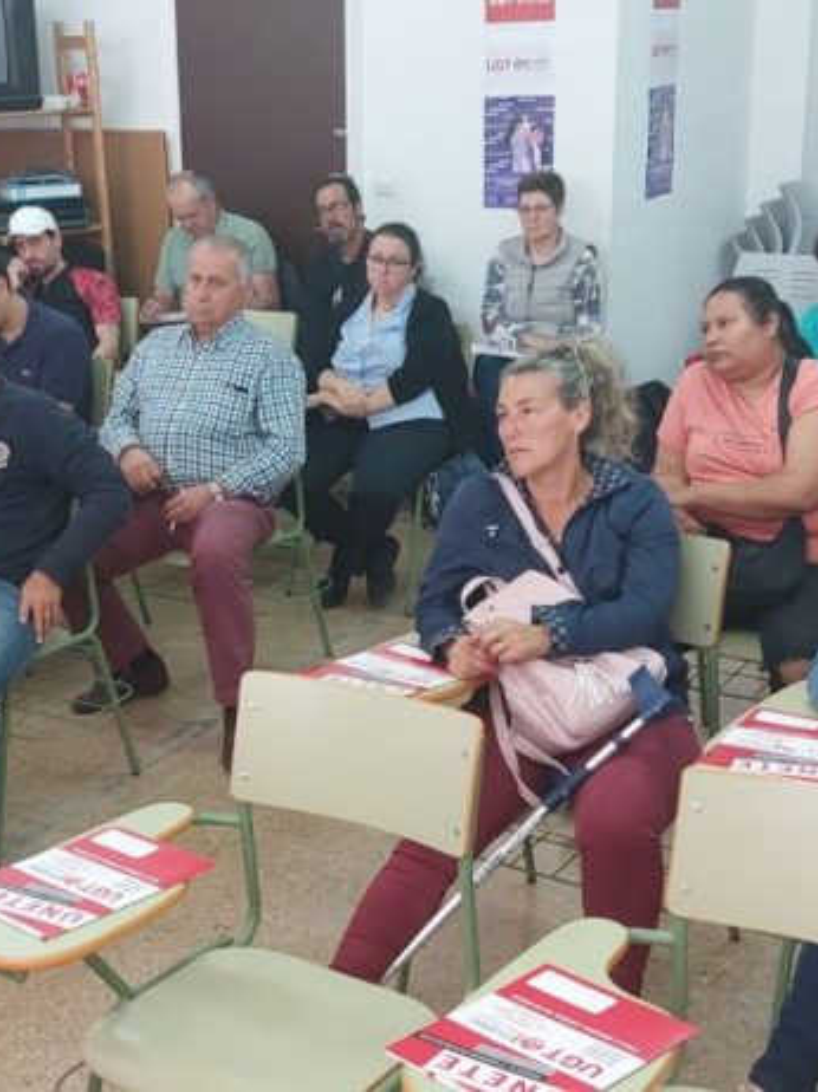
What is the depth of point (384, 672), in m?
2.852
